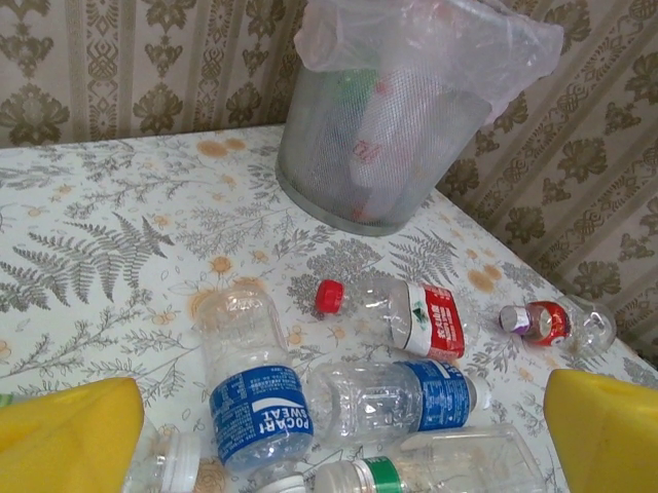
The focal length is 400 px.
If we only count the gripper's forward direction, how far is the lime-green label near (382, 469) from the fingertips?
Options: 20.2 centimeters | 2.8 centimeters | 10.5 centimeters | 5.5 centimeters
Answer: 10.5 centimeters
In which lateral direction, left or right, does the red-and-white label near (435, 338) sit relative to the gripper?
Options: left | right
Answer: right
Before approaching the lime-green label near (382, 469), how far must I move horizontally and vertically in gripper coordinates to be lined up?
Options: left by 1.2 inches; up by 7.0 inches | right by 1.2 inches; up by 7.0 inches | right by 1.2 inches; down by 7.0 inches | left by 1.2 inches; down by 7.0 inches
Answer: right by 1.2 inches; down by 7.0 inches
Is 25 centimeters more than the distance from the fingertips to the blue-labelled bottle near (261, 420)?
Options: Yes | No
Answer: Yes
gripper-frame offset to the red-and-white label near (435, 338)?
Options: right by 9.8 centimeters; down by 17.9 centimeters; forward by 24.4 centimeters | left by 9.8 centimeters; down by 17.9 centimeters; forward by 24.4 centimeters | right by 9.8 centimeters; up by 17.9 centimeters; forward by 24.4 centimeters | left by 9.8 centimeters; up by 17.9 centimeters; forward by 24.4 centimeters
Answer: right by 9.8 centimeters; down by 17.9 centimeters; forward by 24.4 centimeters
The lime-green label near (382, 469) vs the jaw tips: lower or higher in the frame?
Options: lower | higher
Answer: lower
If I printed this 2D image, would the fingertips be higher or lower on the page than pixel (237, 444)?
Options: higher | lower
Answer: higher
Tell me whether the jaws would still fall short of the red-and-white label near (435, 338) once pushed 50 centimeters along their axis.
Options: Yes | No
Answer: No
